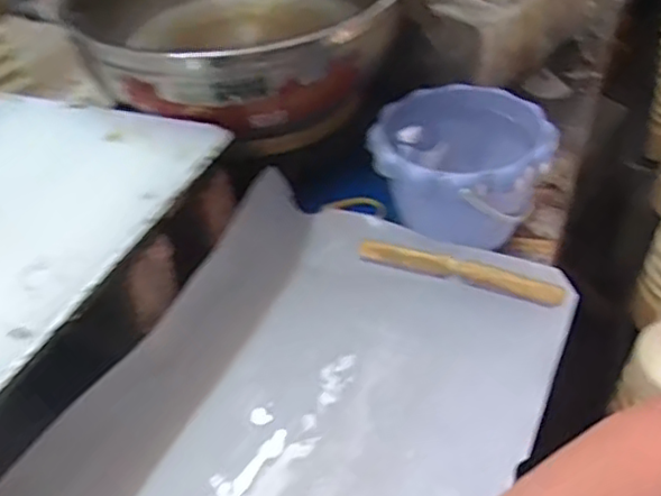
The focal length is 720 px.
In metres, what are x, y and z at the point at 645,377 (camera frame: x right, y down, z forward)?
(0.299, 0.123, 0.670)

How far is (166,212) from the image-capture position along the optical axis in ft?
1.792

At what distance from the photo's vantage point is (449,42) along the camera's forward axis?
0.776 m

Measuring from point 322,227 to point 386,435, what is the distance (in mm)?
232

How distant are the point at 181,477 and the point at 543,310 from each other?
0.321 metres

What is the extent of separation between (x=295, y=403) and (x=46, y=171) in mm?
278

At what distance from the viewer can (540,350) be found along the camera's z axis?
578mm

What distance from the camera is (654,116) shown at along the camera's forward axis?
1.169 m

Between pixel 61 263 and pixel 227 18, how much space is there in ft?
1.114

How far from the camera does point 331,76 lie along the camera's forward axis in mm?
641

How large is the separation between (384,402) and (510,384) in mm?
99

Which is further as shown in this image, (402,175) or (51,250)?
(402,175)

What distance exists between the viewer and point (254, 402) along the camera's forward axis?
58.8 centimetres

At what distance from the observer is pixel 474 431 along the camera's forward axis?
0.528 m

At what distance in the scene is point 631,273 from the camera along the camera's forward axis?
4.266ft

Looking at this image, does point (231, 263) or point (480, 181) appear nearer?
point (480, 181)

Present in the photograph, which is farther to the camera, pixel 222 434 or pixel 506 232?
pixel 506 232

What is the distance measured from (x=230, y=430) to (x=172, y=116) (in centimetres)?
27.2

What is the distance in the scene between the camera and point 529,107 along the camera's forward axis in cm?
63.1

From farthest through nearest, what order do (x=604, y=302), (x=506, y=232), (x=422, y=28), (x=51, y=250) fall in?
(x=604, y=302), (x=422, y=28), (x=506, y=232), (x=51, y=250)

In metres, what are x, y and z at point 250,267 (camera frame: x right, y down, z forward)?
(-0.072, 0.018, 0.660)

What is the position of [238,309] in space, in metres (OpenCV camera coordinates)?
(-0.081, 0.054, 0.645)

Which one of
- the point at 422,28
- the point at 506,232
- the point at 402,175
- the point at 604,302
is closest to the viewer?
the point at 402,175
